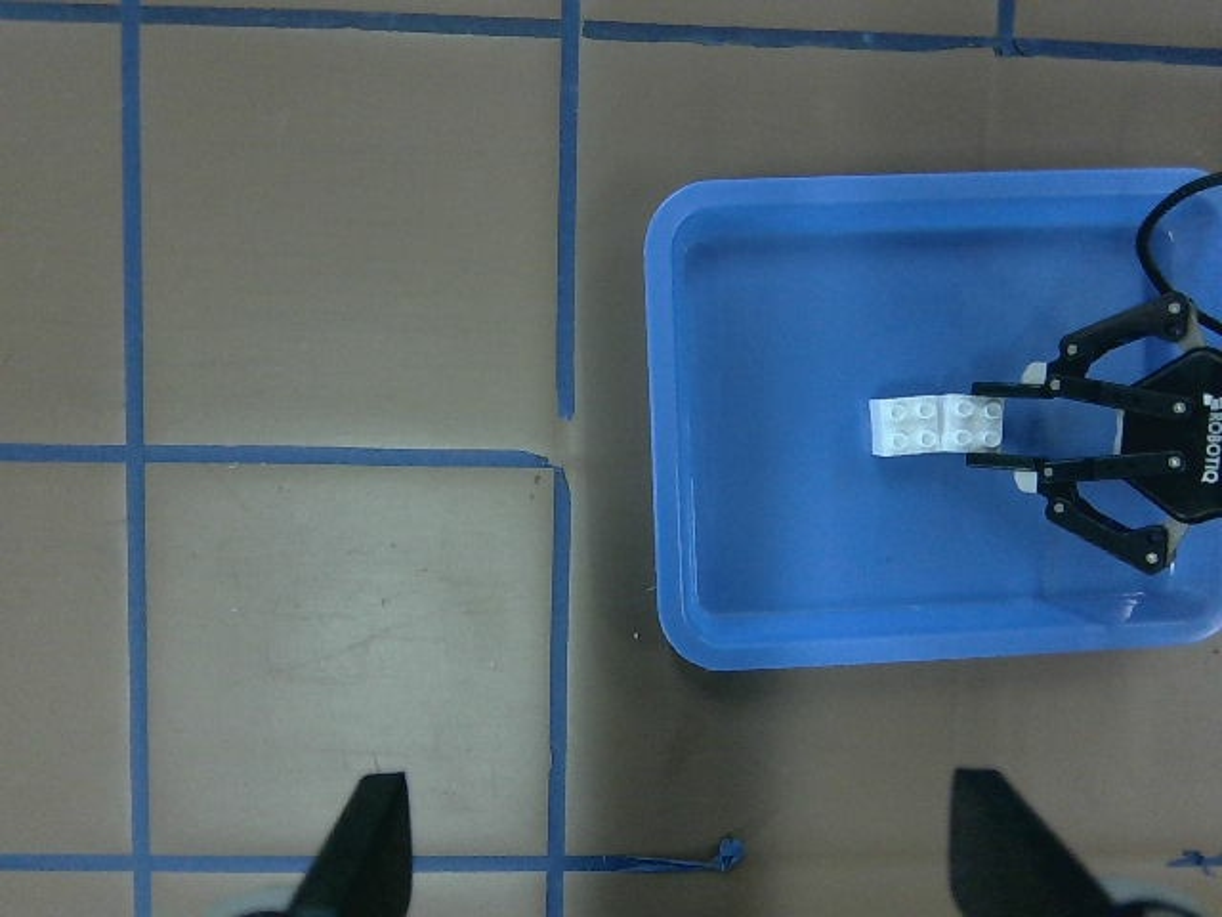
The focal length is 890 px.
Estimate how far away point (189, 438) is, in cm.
50.1
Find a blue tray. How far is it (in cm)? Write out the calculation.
Position in the image: (812, 297)
Edge pixels: (925, 177), (943, 658)
Span in pixels = sqrt((943 - 925)^2 + (658 - 177)^2) = 481 px
Actual span: about 26.4 cm
Depth = focal length * actual span / span in pixels = 890 * 26.4 / 481 = 48.8 cm
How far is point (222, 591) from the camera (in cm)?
50.7
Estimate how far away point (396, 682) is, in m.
0.515
